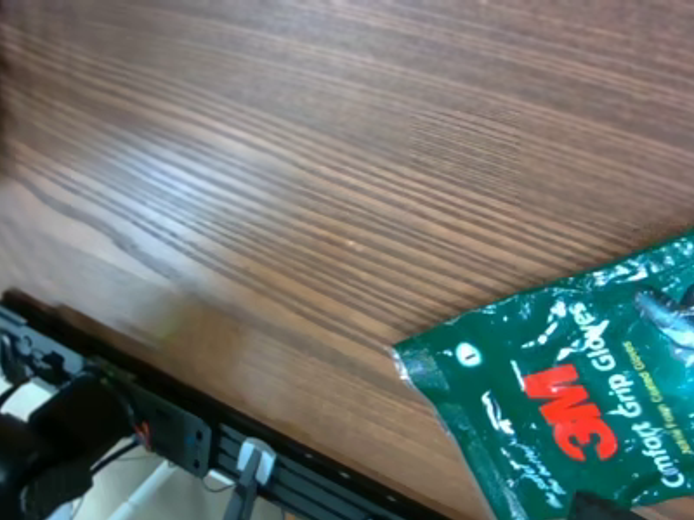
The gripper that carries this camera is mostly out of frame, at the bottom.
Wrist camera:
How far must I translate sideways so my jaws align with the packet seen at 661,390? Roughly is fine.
17 centimetres right.
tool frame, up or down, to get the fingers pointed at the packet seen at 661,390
Down.
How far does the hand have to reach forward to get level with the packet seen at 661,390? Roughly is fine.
About 15 centimetres.
